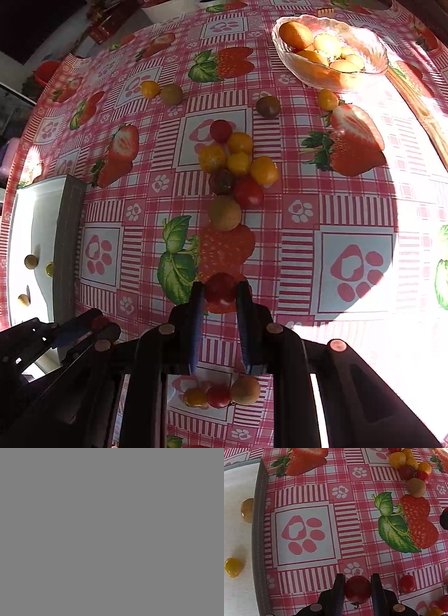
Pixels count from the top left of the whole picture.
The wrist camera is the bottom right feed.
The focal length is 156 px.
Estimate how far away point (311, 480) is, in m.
0.175
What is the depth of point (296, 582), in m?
0.145
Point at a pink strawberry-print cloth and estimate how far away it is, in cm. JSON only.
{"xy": [331, 479], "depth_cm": 18.1}
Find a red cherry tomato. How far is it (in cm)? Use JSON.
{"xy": [358, 589], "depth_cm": 11.2}
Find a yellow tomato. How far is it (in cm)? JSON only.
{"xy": [233, 567], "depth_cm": 11.9}
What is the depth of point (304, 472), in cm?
17.6
